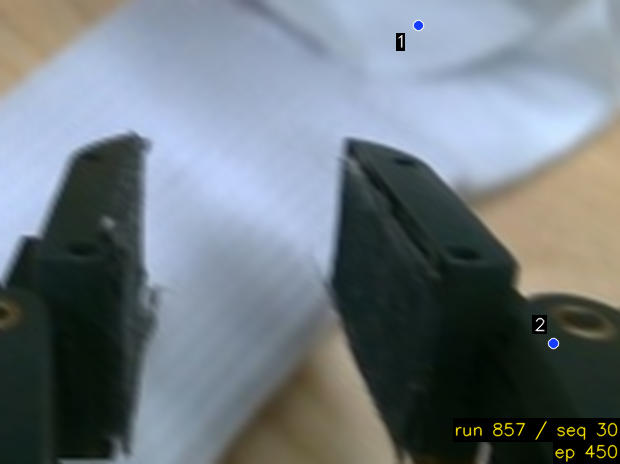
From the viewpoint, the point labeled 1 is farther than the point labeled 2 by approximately 7 centimeters.
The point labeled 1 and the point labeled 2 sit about 9 centimeters from each other.
